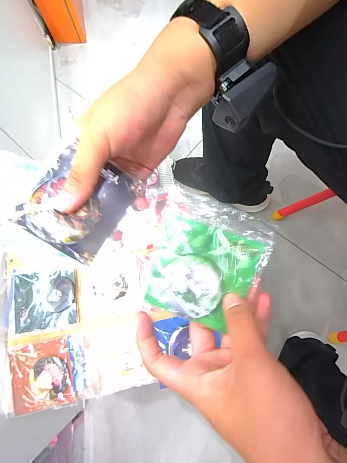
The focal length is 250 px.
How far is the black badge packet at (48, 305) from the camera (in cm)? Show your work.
Opposite edges: (12, 301), (77, 301)
Physical span ≈ 10.3 cm
Span in pixels = 77 - 12 = 65 px
Distance = focal length · physical span / span in pixels = 250 · 10.3 / 65 = 39.6 cm
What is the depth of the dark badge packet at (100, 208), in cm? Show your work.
Opposite edges: (114, 164), (57, 250)
Physical span ≈ 8.9 cm
Span in pixels = √((114 - 57)² + (250 - 164)²) = 103 px
Distance = focal length · physical span / span in pixels = 250 · 8.9 / 103 = 21.6 cm
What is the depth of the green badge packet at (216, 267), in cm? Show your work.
Opposite edges: (227, 205), (182, 317)
Physical span ≈ 11.0 cm
Span in pixels = √((227 - 182)² + (317 - 205)²) = 121 px
Distance = focal length · physical span / span in pixels = 250 · 11.0 / 121 = 22.7 cm
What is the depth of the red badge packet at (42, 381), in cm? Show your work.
Opposite edges: (34, 343), (46, 409)
Physical span ≈ 9.9 cm
Span in pixels = √((46 - 34)² + (409 - 343)²) = 67 px
Distance = focal length · physical span / span in pixels = 250 · 9.9 / 67 = 36.9 cm
